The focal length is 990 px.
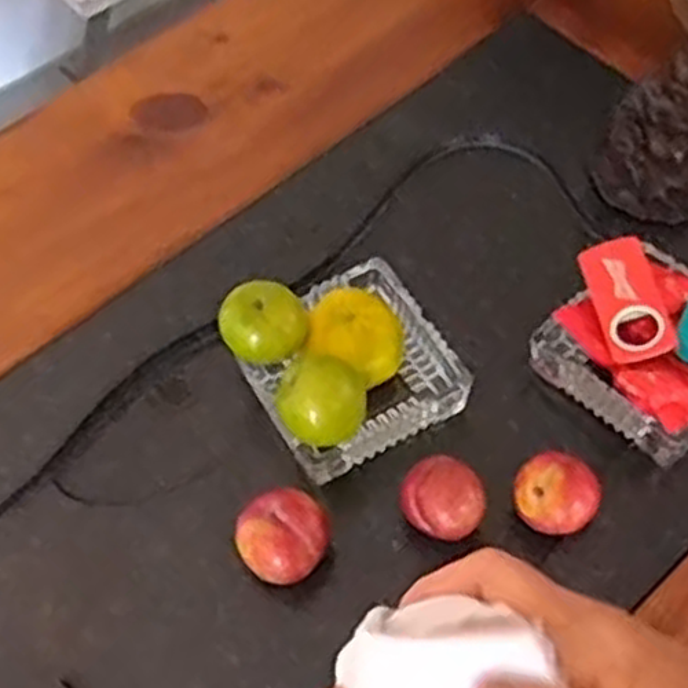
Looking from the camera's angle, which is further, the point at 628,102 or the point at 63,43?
the point at 63,43

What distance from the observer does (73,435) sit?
651mm

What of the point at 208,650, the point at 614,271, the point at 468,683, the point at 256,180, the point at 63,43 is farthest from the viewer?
the point at 63,43

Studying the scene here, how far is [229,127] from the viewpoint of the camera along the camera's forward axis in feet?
2.530

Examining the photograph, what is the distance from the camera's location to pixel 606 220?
722mm

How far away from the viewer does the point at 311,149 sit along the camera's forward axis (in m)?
0.745

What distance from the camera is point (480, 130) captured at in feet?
2.512

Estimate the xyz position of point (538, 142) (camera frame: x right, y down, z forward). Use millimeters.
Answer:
(150, -154, 762)

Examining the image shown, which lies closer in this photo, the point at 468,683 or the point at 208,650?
the point at 468,683

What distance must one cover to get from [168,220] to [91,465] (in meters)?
0.190

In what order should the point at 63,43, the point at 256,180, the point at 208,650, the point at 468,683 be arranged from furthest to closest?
the point at 63,43, the point at 256,180, the point at 208,650, the point at 468,683

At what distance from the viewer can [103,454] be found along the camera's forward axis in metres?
0.644

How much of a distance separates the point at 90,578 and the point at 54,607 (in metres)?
0.026

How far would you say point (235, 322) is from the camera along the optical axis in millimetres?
604

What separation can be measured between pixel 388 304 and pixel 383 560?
0.572 ft

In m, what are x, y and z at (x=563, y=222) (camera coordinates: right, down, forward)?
(0.162, -0.090, 0.727)

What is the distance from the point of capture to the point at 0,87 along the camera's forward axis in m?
1.694

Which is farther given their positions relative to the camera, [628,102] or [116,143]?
[116,143]

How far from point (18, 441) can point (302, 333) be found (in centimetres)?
20.0

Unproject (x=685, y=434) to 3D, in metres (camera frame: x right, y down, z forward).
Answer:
(0.205, 0.054, 0.581)

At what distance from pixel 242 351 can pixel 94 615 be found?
18.1 cm

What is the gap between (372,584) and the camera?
586mm

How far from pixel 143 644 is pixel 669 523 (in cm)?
32.6
